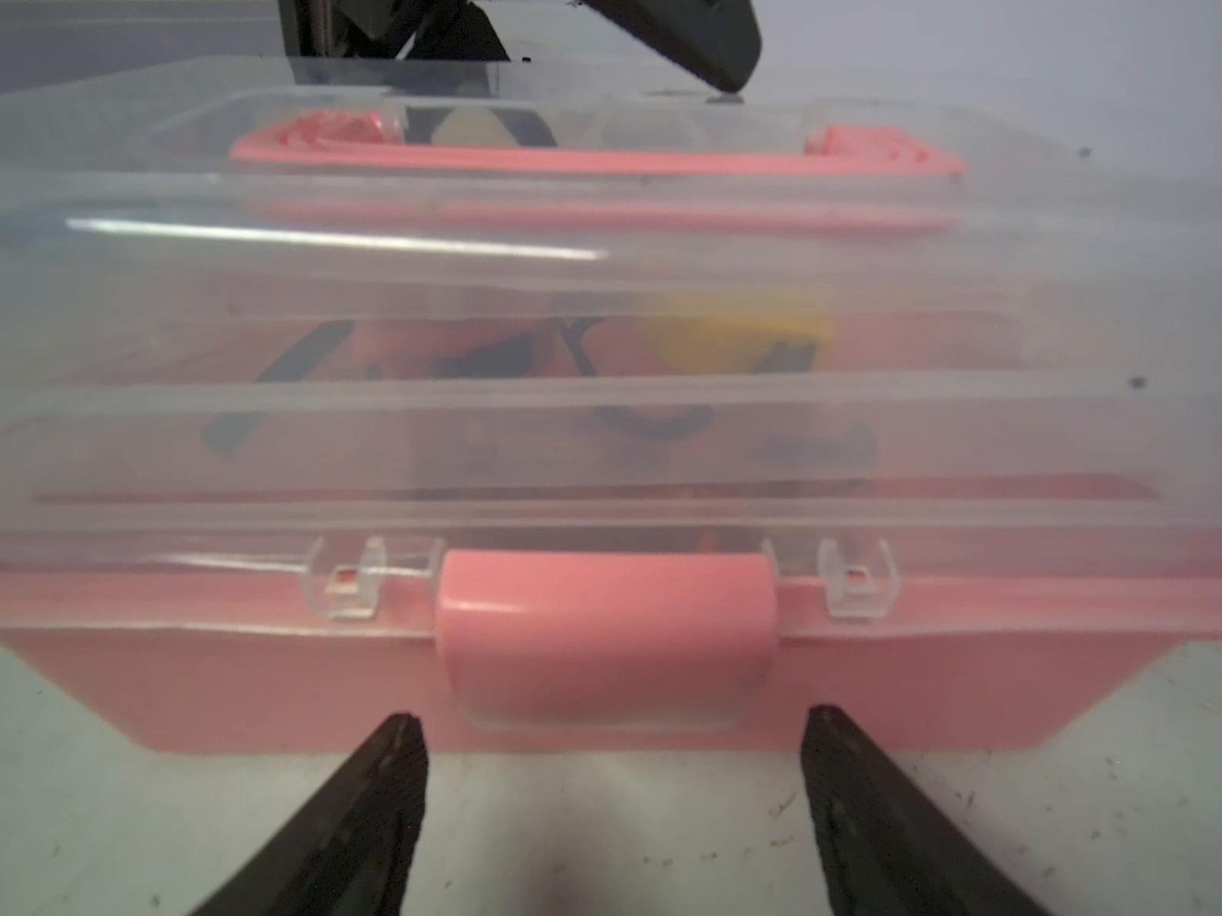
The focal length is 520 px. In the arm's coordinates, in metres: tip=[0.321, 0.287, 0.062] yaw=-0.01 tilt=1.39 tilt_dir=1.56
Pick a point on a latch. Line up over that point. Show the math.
Latch: at (603, 631)
Spot straight below the gripper: (614, 743)
Offset right in the image ~ -0.003 m
Offset up in the image ~ 0.002 m
Image right, in the arm's axes = (cos(yaw), sin(yaw)) = (cos(-0.01), sin(-0.01)) = (1.000, -0.010)
Image up, in the arm's axes = (-sin(yaw), cos(yaw)) = (0.010, 1.000)
Move = offset right * image right + offset up * image up = -0.003 * (1.000, -0.010) + 0.002 * (0.010, 1.000) = (-0.003, 0.002) m
Goal = tip + move = (0.321, 0.287) + (-0.003, 0.002) = (0.318, 0.289) m
Length of the move = sqrt((-0.003)**2 + 0.002**2) = 0.004 m
Lined up before the move (within 0.02 m)? 0.004 < 0.02, so yes
